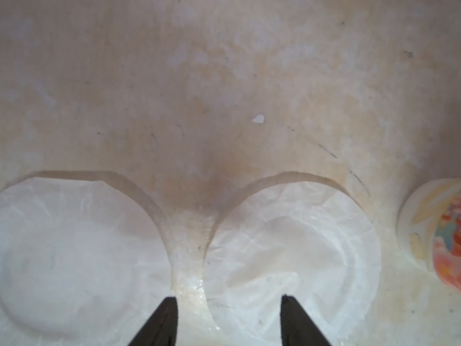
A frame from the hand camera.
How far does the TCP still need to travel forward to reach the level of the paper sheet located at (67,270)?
3.4 cm.
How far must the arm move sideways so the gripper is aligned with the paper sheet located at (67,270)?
9.9 cm to the left.
